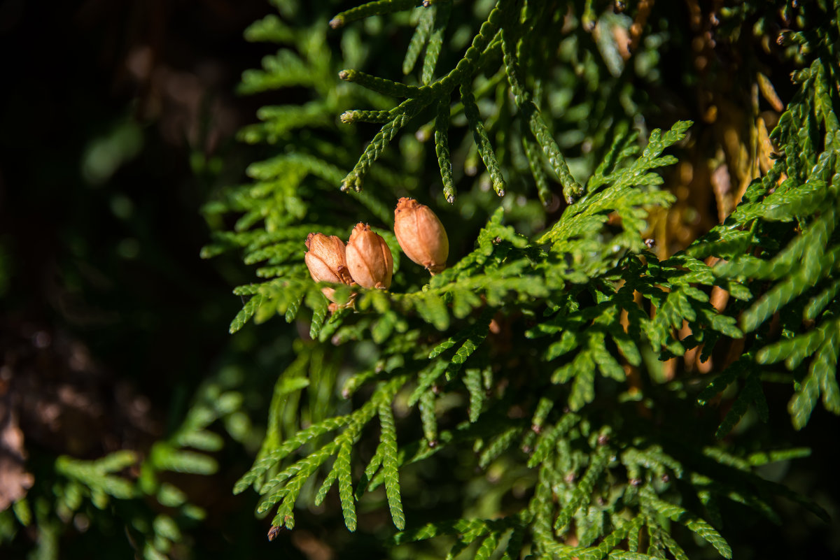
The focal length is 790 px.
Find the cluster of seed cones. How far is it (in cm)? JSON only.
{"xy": [375, 252], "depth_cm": 10.3}
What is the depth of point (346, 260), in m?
0.107
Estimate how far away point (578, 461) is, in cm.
12.1
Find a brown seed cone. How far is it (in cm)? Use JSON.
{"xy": [421, 235], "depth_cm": 10.4}
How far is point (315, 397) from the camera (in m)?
0.136
